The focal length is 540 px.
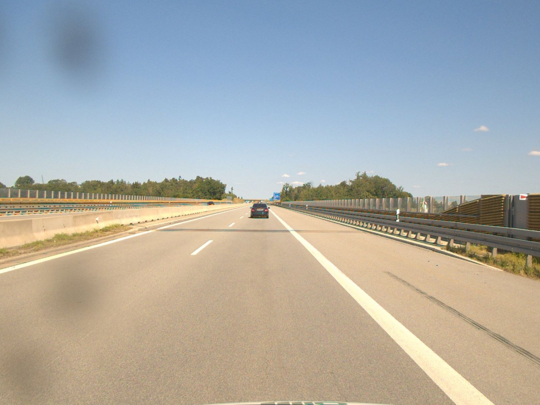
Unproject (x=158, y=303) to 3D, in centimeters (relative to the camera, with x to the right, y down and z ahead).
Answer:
(-167, 144, 819)

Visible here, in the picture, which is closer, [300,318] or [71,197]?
[300,318]

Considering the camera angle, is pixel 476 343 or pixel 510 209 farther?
pixel 510 209

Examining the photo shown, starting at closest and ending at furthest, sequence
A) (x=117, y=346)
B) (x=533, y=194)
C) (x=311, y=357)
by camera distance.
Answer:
(x=311, y=357) < (x=117, y=346) < (x=533, y=194)

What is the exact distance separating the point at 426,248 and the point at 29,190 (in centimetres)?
4468

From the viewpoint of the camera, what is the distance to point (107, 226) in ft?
85.4

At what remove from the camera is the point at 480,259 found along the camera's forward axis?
15.0 meters

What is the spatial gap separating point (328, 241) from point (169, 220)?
758 inches

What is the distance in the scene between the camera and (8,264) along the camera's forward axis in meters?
13.5

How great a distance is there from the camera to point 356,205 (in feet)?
148

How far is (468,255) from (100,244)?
1253 centimetres

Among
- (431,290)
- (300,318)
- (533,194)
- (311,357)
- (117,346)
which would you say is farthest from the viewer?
(533,194)

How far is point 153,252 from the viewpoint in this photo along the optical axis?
16681mm

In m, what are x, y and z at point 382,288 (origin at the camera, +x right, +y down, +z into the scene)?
(2.06, 1.50, 9.91)

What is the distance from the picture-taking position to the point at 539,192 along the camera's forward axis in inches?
600

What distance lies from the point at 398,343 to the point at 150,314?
3.41 m

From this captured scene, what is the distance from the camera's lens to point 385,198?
35.2 meters

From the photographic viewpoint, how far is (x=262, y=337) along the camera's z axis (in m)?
6.24

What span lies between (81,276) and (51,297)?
8.23 ft

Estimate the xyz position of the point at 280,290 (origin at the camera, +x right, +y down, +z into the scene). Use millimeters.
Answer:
(195, 1471, 9557)

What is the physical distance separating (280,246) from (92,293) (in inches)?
407

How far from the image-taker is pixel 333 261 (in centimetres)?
1422
